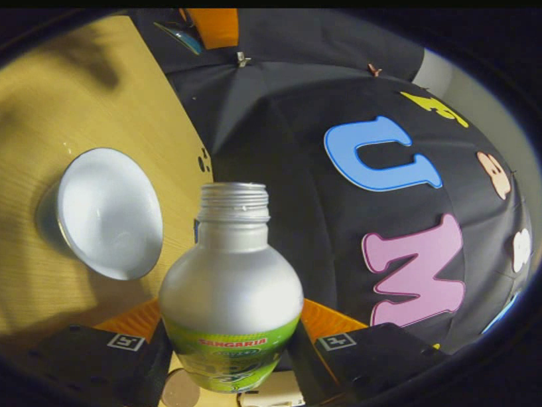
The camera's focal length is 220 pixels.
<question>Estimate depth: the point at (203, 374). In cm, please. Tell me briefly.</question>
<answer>The distance from the camera to the point at (203, 374) is 7.7 cm.</answer>
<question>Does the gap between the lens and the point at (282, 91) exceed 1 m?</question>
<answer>no</answer>
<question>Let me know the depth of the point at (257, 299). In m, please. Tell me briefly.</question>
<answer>The z-distance from the camera to the point at (257, 299) is 0.075 m.</answer>
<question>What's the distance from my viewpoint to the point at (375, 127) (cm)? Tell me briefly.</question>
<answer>From the viewpoint of this photo, the point at (375, 127) is 52.7 cm away.</answer>
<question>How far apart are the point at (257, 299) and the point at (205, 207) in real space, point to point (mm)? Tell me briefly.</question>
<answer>The straight-line distance between the point at (257, 299) and the point at (205, 207) is 48 mm.</answer>
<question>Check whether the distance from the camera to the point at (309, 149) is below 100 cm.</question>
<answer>yes</answer>
